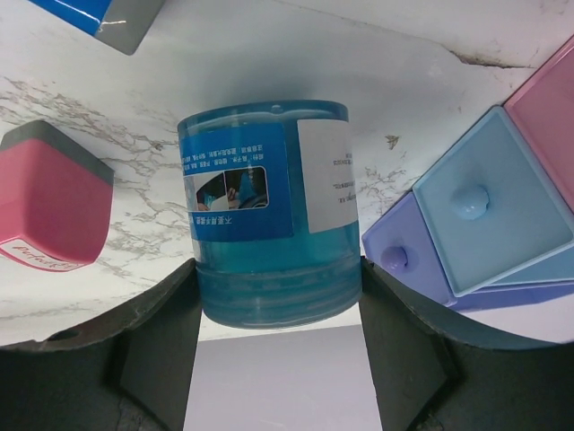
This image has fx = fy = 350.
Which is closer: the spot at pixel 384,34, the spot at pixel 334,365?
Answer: the spot at pixel 384,34
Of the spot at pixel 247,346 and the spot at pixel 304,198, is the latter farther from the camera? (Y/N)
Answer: N
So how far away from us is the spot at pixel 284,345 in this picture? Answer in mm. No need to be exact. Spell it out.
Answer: six hundred fifty-one millimetres
